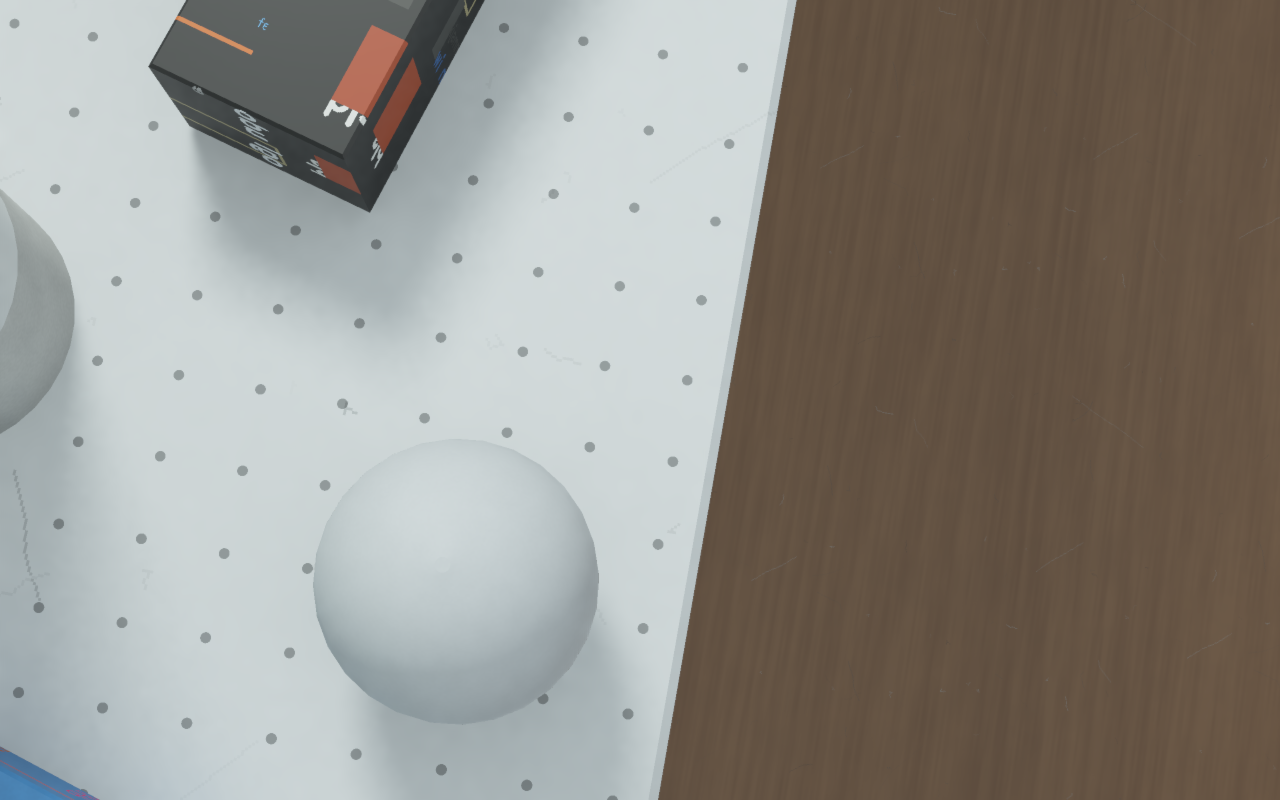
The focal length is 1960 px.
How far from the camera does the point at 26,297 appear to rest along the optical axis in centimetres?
39.9

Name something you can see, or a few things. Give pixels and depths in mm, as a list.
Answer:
- ball (456, 581): 363 mm

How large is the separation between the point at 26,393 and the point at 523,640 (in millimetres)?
129

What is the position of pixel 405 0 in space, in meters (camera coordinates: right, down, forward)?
(-0.048, -0.083, 0.405)

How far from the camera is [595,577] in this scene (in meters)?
0.386

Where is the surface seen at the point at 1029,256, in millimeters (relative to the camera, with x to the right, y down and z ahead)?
(269, -99, 1354)

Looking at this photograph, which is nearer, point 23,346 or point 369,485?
point 369,485

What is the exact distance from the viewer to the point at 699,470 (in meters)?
0.424

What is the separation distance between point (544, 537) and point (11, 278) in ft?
0.391

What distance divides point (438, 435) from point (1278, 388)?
1028mm

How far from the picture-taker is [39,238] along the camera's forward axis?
1.368 ft

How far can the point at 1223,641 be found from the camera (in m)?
1.302

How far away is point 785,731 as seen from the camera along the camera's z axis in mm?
1292

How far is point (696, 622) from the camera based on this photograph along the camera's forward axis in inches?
51.42

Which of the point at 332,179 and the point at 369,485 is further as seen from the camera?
the point at 332,179

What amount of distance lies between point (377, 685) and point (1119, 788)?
99.9 cm

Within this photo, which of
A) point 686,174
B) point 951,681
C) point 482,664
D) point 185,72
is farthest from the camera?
point 951,681

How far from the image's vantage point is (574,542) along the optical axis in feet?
1.243
